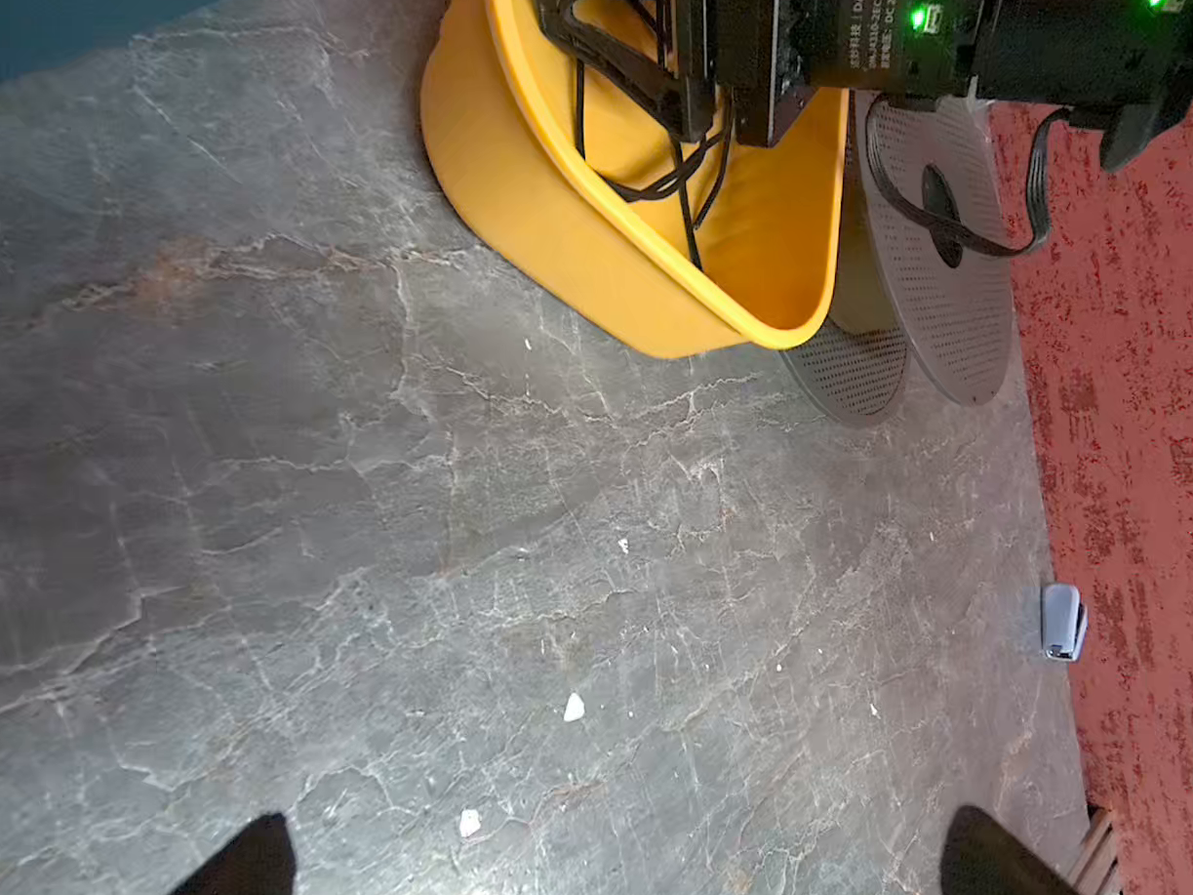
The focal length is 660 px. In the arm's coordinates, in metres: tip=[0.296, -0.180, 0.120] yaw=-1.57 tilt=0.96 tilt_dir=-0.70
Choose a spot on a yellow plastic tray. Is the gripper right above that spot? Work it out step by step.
Yellow plastic tray: at (608, 251)
Where the gripper would land: (322, 751)
Offset right in the picture ≈ 0.053 m
Offset up in the picture ≈ 0.133 m
Picture right, in the arm's axes = (cos(yaw), sin(yaw)) = (cos(-1.57), sin(-1.57)) = (0.001, -1.000)
Picture up, in the arm's axes = (-sin(yaw), cos(yaw)) = (1.000, 0.001)
Move = offset right · picture right + offset up · picture up = 0.053 · (0.001, -1.000) + 0.133 · (1.000, 0.001) = (0.133, -0.053) m
Target = tip + move = (0.296, -0.180) + (0.133, -0.053) = (0.429, -0.233) m
Distance to move = √(0.133² + (-0.053)²) = 0.143 m
Lined up (within 0.02 m)? 0.143 ≥ 0.02, so no
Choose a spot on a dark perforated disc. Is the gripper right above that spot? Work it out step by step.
Dark perforated disc: at (952, 304)
Where the gripper would land: (322, 751)
Offset right in the picture ≈ 0.285 m
Offset up in the picture ≈ 0.186 m
Picture right, in the arm's axes = (cos(yaw), sin(yaw)) = (cos(-1.57), sin(-1.57)) = (0.001, -1.000)
Picture up, in the arm's axes = (-sin(yaw), cos(yaw)) = (1.000, 0.001)
Move = offset right · picture right + offset up · picture up = 0.285 · (0.001, -1.000) + 0.186 · (1.000, 0.001) = (0.186, -0.285) m
Target = tip + move = (0.296, -0.180) + (0.186, -0.285) = (0.482, -0.465) m
Distance to move = √(0.186² + (-0.285)²) = 0.340 m
Lined up (within 0.02 m)? 0.340 ≥ 0.02, so no
